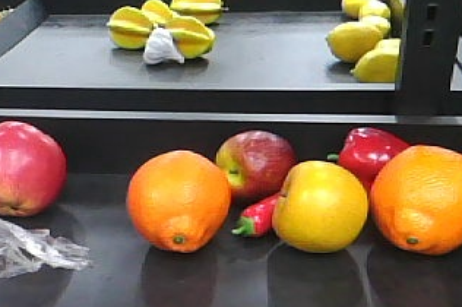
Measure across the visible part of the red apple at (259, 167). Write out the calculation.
Real size ≈ 6.9 cm
Opposite edges: (243, 132), (272, 193)
Size in the image = √((272 - 243)² + (193 - 132)²) = 68 px
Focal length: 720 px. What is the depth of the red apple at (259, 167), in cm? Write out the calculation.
Distance from the camera = focal length · real size / size in the image = 720 · 6.9 / 68 = 73.1 cm
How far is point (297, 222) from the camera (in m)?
0.631
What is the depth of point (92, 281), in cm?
64.3
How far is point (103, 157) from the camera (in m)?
0.840
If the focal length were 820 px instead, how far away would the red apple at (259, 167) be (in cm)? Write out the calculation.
Distance from the camera = focal length · real size / size in the image = 820 · 6.9 / 68 = 83.2 cm
